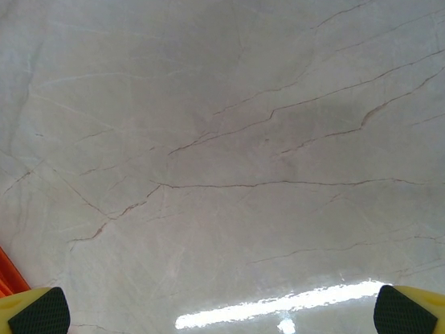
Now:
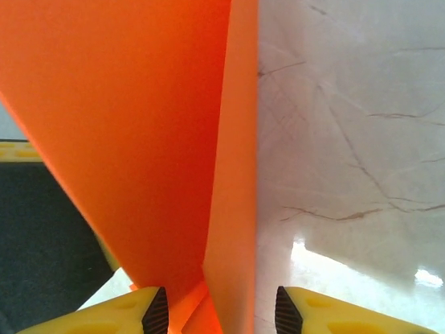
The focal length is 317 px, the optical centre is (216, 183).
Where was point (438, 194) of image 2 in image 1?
[122, 203]
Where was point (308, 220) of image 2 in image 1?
[81, 244]
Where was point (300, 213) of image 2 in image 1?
[76, 242]
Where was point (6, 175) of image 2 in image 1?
out of view
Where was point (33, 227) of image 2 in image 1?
out of view
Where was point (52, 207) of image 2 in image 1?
out of view
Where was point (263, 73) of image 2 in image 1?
[30, 172]
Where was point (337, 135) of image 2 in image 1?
[71, 191]
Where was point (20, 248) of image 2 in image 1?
out of view
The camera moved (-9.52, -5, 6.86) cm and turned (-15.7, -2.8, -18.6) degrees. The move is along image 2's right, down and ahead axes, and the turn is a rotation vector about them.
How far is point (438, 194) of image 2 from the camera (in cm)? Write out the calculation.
Same point in image 1: (122, 203)
Lens distortion: small
Without the rotation = (122, 203) rotated by (15.7, 2.8, 18.6) degrees = (148, 87)
Disparity in x = 148 - 438 = -290 px
Pixels from centre = 148 - 216 = -68 px
Depth = (focal length * move right - pixels from centre * move ahead) / disparity = (317 * (-9.52) - (-68) * 6.86) / (-290) = (-3017.84 - (-466.48)) / (-290) = -2551.36 / (-290) = 8.8 cm
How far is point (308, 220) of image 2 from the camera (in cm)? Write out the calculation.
Same point in image 1: (81, 244)
Lens distortion: small
Without the rotation = (81, 244) rotated by (15.7, 2.8, 18.6) degrees = (100, 115)
Disparity in x = 100 - 308 = -208 px
Pixels from centre = 100 - 216 = -116 px
Depth = (focal length * move right - pixels from centre * move ahead) / disparity = (317 * (-9.52) - (-116) * 6.86) / (-208) = (-3017.84 - (-795.76)) / (-208) = -2222.08 / (-208) = 10.7 cm
